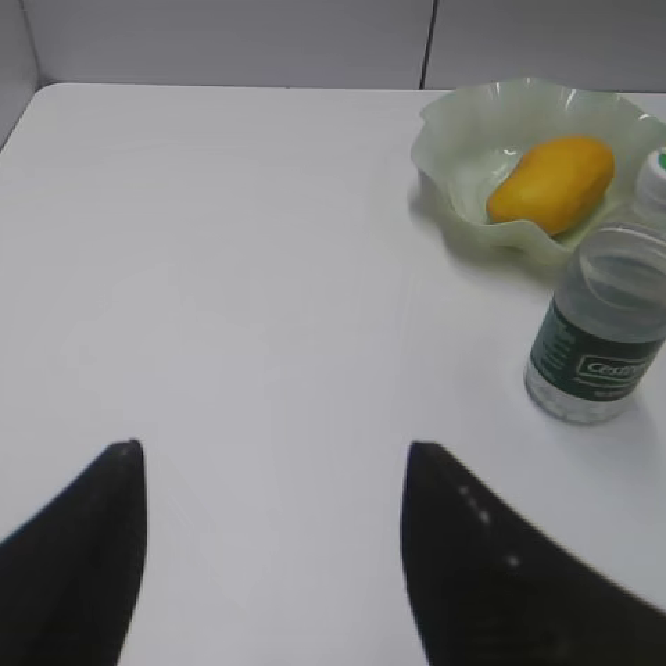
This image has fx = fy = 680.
How far does the bottle @ (619,299) sit from the gripper fingertips in metres? A rough figure will do.
Looks like 0.29 m.
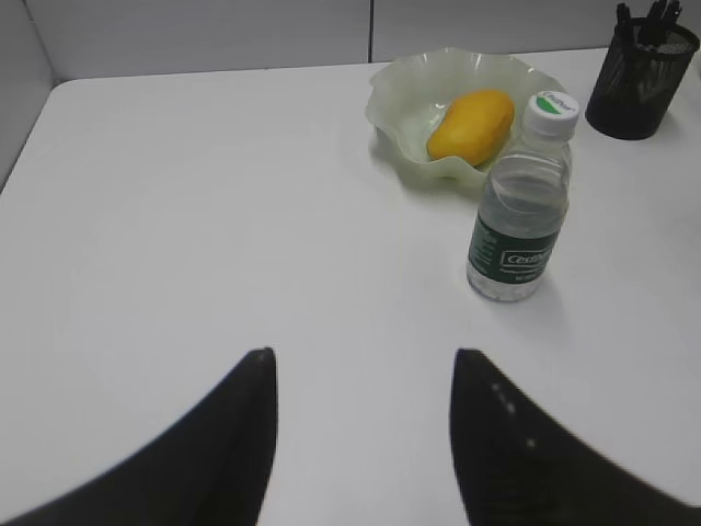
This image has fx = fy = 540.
How far does the bottle @ (521,213) sit from the gripper fingertips in metres? A rough figure will do.
Looks like 0.28 m.
